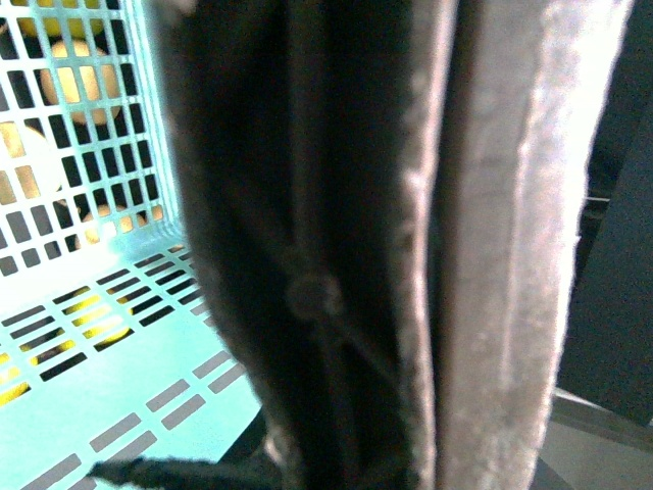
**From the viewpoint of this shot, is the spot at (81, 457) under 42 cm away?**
Yes

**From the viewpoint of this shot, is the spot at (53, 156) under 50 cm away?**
Yes

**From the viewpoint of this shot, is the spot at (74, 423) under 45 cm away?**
Yes

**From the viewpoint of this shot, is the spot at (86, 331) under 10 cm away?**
No

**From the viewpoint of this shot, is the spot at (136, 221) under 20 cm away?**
No

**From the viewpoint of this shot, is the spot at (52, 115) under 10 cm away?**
No

